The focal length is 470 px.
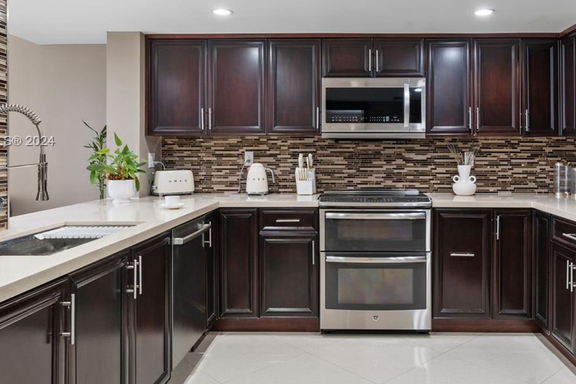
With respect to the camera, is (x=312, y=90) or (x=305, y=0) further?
(x=312, y=90)

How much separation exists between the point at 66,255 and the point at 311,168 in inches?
95.3

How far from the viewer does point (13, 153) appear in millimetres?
4597

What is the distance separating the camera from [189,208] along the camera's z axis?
313cm

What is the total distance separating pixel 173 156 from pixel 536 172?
3175 mm

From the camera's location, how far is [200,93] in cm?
393

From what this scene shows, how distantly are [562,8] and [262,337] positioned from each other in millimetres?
3049

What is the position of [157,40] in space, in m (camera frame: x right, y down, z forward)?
(-1.06, -1.25, 3.93)

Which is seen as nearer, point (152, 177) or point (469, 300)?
point (469, 300)

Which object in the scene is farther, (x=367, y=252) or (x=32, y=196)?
(x=32, y=196)

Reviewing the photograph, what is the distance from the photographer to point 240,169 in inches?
166

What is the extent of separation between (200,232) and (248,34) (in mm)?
1679

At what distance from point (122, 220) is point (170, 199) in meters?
0.60

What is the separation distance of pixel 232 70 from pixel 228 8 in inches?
30.8

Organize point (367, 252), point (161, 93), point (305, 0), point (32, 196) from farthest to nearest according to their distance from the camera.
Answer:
point (32, 196) → point (161, 93) → point (367, 252) → point (305, 0)

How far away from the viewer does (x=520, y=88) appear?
352 centimetres

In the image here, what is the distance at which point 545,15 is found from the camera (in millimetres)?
2962

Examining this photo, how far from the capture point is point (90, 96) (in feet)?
15.5

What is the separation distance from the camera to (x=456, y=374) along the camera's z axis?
9.01 ft

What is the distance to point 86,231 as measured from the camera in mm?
2463

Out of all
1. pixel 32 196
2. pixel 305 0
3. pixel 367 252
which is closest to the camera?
pixel 305 0

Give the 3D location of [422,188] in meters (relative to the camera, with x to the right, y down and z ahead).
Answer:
(1.19, -0.03, 4.00)

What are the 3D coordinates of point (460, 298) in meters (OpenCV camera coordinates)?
(1.25, 0.76, 3.34)
